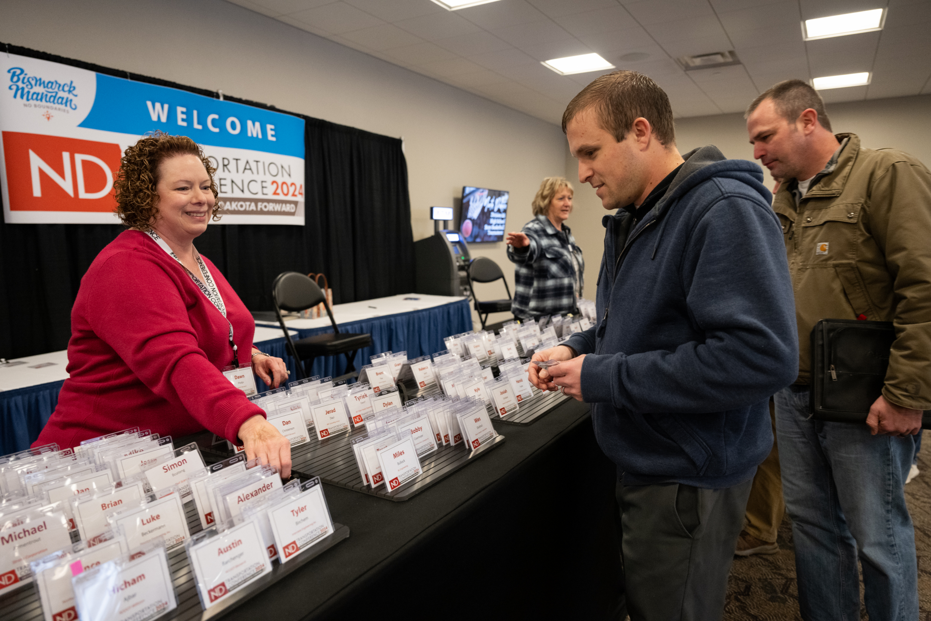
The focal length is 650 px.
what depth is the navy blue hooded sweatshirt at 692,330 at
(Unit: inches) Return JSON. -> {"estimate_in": 48.9}
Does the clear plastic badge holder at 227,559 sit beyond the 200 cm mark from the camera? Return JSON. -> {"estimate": false}
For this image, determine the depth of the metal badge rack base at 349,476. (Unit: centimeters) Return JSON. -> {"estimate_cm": 135.9}
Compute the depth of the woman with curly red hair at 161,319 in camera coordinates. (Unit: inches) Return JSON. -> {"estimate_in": 56.8}
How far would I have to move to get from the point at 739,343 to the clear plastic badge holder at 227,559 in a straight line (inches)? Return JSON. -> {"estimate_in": 35.5}
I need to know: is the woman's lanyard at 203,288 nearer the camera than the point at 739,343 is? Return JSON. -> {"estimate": false}
